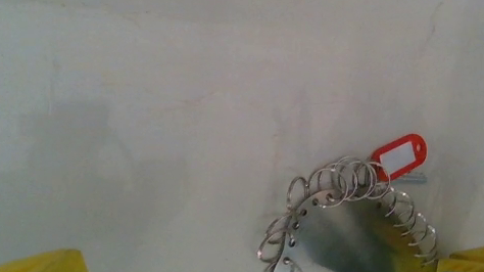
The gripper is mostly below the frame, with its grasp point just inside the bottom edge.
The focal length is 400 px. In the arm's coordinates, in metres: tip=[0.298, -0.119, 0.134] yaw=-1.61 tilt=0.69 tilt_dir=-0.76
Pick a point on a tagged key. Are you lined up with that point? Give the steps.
Tagged key: at (400, 153)
Going straight down, the gripper lands at: (173, 201)
Offset right in the image ≈ 0.146 m
Offset up in the image ≈ 0.019 m
Image right, in the arm's axes = (cos(yaw), sin(yaw)) = (cos(-1.61), sin(-1.61)) = (-0.039, -0.999)
Image up, in the arm's axes = (-sin(yaw), cos(yaw)) = (0.999, -0.039)
Move = offset right × image right + offset up × image up = 0.146 × (-0.039, -0.999) + 0.019 × (0.999, -0.039) = (0.013, -0.147) m
New position = tip + move = (0.298, -0.119) + (0.013, -0.147) = (0.311, -0.266) m
Length of the move = √(0.013² + (-0.147)²) = 0.148 m
Lined up (within 0.02 m)? 0.148 ≥ 0.02, so no
